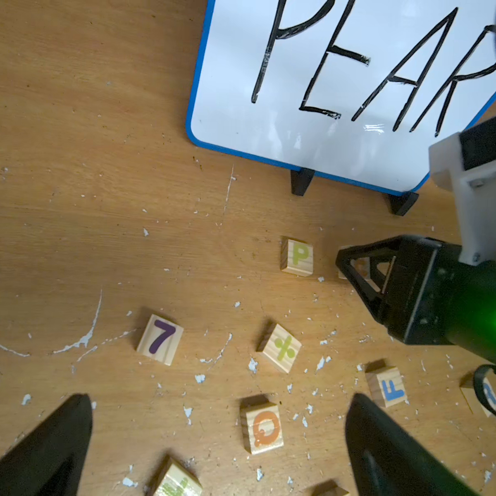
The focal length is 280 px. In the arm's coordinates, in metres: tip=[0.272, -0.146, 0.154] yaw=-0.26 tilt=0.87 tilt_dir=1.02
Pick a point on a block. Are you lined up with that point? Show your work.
Block: pixel (160, 339)
Spot straight below the gripper: (150, 379)
Gap right in the image ≈ 0.004 m
Gap up in the image ≈ 0.028 m
Image right, in the arm's axes = (cos(yaw), sin(yaw)) = (cos(-0.26), sin(-0.26)) = (0.966, -0.257)
Image up, in the arm's axes = (-sin(yaw), cos(yaw)) = (0.257, 0.966)
Move = gap right × image right + gap up × image up = 0.004 × (0.966, -0.257) + 0.028 × (0.257, 0.966) = (0.011, 0.026) m
New position = tip + move = (0.272, -0.146) + (0.011, 0.026) = (0.283, -0.120) m
Length of the move = √(0.011² + 0.026²) = 0.028 m
Lined up (within 0.02 m)? 0.028 ≥ 0.02, so no
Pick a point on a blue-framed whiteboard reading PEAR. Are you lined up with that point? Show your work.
Blue-framed whiteboard reading PEAR: pixel (331, 87)
Spot straight below the gripper: (150, 379)
Gap right in the image ≈ 0.140 m
Gap up in the image ≈ 0.241 m
Image right, in the arm's axes = (cos(yaw), sin(yaw)) = (cos(-0.26), sin(-0.26)) = (0.966, -0.257)
Image up, in the arm's axes = (-sin(yaw), cos(yaw)) = (0.257, 0.966)
Move = gap right × image right + gap up × image up = 0.140 × (0.966, -0.257) + 0.241 × (0.257, 0.966) = (0.197, 0.197) m
New position = tip + move = (0.272, -0.146) + (0.197, 0.197) = (0.469, 0.051) m
Length of the move = √(0.197² + 0.197²) = 0.279 m
Lined up (within 0.02 m)? 0.279 ≥ 0.02, so no
